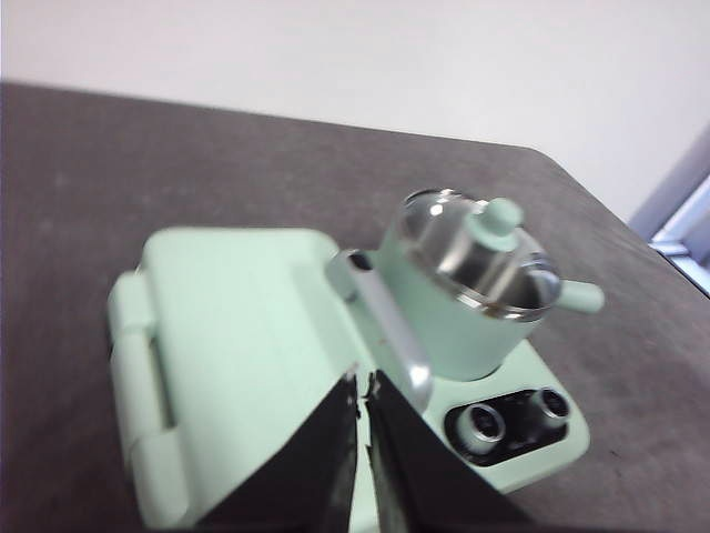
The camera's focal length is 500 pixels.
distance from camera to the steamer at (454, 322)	39 cm
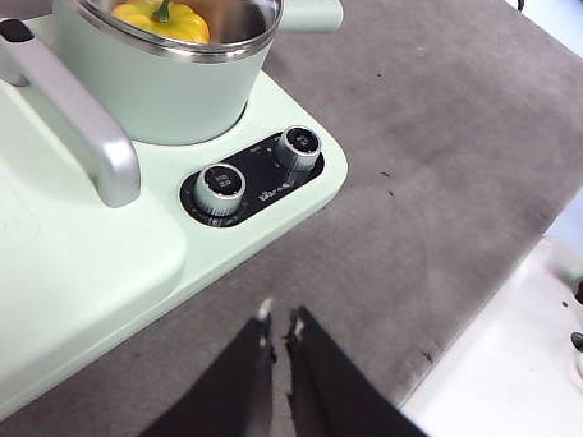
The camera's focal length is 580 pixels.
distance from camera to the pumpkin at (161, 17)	42 cm
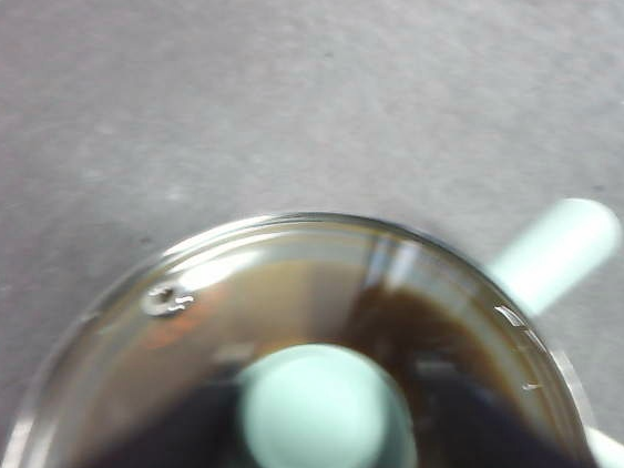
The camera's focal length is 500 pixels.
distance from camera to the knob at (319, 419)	11 cm
